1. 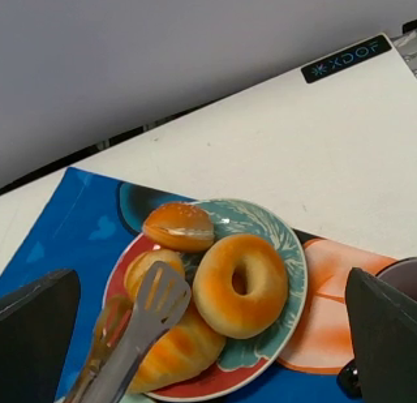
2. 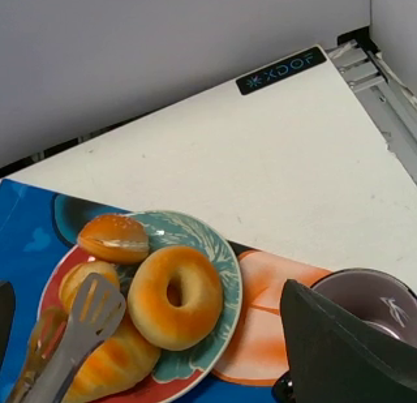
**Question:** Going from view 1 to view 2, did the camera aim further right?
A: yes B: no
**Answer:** A

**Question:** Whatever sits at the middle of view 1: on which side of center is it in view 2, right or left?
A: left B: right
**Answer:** A

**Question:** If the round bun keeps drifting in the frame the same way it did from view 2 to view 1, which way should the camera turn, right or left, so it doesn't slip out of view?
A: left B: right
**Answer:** B

